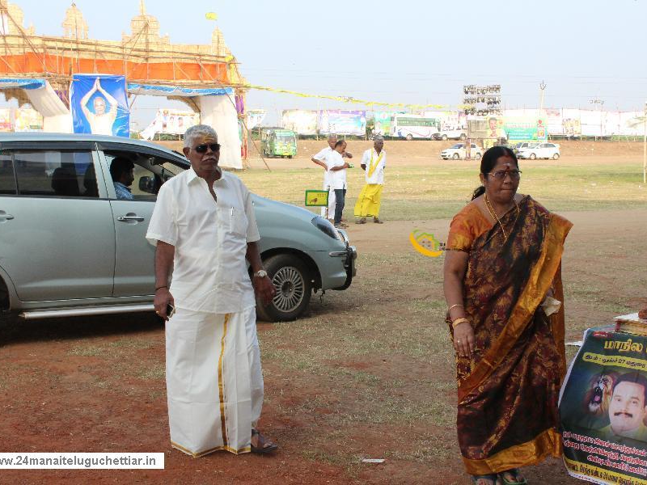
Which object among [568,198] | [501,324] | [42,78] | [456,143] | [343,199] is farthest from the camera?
[456,143]

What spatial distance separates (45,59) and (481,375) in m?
34.3

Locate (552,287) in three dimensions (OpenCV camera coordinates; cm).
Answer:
(113, 22, 419)

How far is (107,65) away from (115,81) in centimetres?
186

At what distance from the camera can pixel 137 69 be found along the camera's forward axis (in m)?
37.8

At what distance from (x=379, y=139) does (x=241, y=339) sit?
12595 millimetres

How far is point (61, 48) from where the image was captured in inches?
1392

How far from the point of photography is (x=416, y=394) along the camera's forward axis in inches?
238

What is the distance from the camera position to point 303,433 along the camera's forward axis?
206 inches

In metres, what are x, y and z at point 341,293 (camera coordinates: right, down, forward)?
(0.22, 0.61, 10.19)

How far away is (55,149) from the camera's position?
298 inches

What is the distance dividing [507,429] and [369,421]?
1546mm

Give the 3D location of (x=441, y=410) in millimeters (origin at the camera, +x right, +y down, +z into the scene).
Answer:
(790, 1126, 5693)

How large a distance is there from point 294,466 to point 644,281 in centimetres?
732

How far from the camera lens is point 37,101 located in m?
34.9

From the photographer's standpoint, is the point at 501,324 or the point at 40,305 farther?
the point at 40,305

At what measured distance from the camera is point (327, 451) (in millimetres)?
4910

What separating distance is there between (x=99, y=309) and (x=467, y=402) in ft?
14.5

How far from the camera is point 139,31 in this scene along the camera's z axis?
1495 inches

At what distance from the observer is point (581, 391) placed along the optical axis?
4174 millimetres

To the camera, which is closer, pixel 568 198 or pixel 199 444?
pixel 199 444

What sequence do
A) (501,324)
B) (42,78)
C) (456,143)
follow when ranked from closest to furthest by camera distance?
(501,324) < (42,78) < (456,143)
